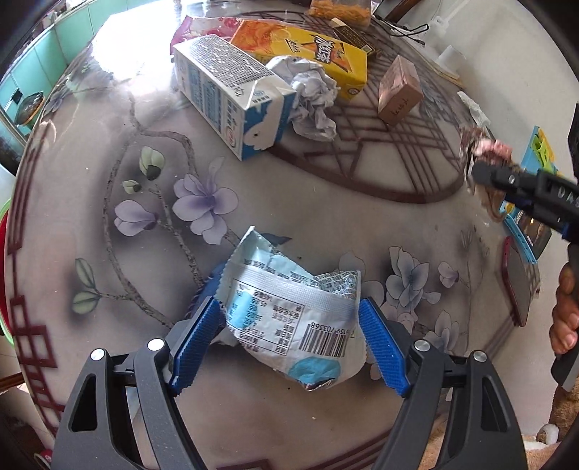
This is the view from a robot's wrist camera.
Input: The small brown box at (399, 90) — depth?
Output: 156 mm
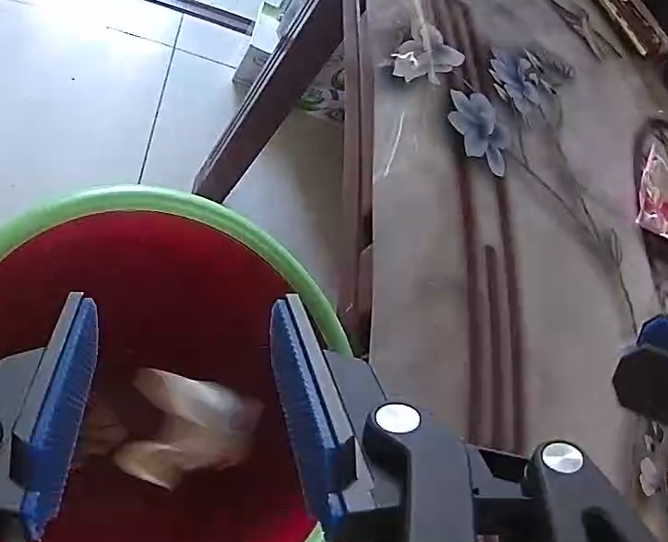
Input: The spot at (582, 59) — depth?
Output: 522 mm
